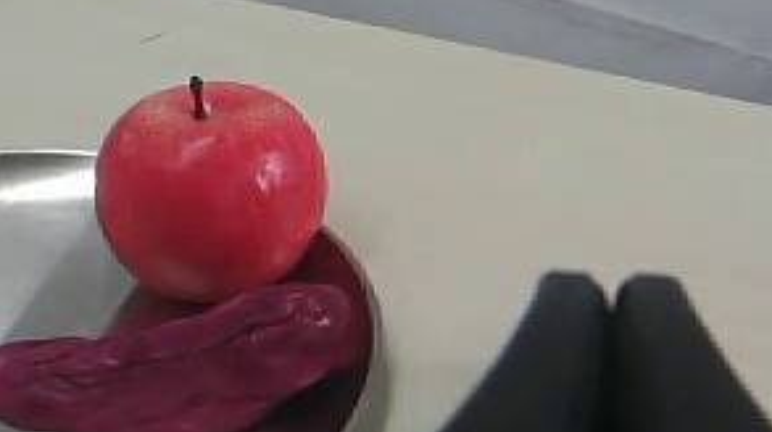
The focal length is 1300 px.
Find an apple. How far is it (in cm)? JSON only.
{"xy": [214, 188], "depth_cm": 46.0}
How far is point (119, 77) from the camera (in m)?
0.66
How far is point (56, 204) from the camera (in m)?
0.53
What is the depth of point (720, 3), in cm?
105.5
